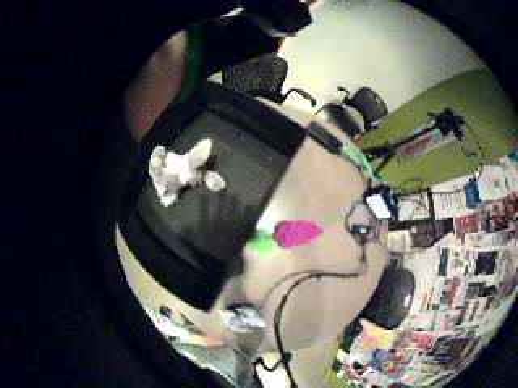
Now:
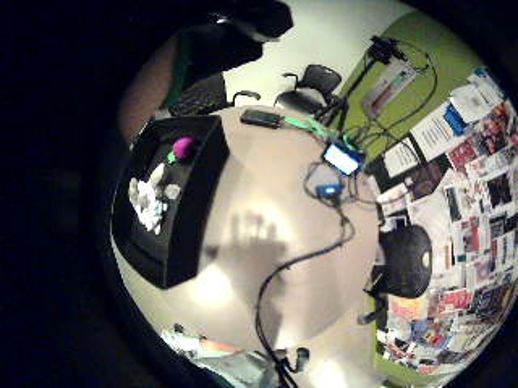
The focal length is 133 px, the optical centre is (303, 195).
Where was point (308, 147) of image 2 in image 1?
[352, 181]
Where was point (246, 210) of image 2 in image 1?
hidden
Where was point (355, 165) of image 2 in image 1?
[388, 215]
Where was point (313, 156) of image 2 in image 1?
[355, 191]
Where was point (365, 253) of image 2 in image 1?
[367, 287]
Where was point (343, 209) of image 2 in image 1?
[366, 248]
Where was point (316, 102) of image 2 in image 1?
[356, 125]
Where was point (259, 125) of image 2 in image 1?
[320, 143]
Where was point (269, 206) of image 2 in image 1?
hidden
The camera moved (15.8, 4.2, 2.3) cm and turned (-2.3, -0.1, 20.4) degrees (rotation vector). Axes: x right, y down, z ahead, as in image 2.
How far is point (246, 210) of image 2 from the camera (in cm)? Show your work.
Match in image 1: hidden, so can't triangulate
Depth ~ 33.3 cm
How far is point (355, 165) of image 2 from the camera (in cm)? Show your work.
Match in image 1: (388, 215)
Lens distortion: too large to triangulate
Depth ~ 42.0 cm
